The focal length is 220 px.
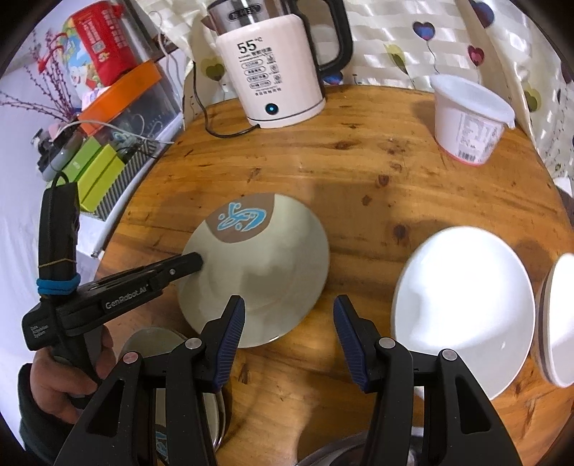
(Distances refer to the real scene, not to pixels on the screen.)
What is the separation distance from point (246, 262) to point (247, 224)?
0.041m

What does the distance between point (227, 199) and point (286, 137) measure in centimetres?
13.0

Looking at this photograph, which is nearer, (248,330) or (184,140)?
(248,330)

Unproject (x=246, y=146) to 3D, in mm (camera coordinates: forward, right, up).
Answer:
(313, -62, 150)

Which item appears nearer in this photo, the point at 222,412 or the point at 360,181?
the point at 222,412

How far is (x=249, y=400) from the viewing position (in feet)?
0.485

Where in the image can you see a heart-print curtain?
(431, 36)

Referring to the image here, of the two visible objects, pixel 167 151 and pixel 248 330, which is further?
pixel 167 151

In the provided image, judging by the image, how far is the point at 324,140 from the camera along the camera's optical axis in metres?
0.273

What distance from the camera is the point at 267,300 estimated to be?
7.14 inches

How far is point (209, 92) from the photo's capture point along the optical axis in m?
0.445

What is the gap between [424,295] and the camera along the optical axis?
107mm

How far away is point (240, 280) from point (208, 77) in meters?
0.534

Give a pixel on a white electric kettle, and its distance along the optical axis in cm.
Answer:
[273, 72], 23.6 cm

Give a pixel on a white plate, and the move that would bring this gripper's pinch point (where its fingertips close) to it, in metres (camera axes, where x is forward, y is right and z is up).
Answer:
(463,305), offset (-0.020, 0.118, -0.005)

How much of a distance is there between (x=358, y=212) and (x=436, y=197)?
0.092 m

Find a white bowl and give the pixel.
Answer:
(560,319)

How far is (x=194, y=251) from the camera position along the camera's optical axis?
22.1cm

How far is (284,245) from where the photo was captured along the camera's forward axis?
7.83 inches

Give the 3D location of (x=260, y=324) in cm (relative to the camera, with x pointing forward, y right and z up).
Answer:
(16.7, -2.0, -6.5)

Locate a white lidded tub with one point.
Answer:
(466, 118)

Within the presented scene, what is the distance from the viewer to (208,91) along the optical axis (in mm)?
443
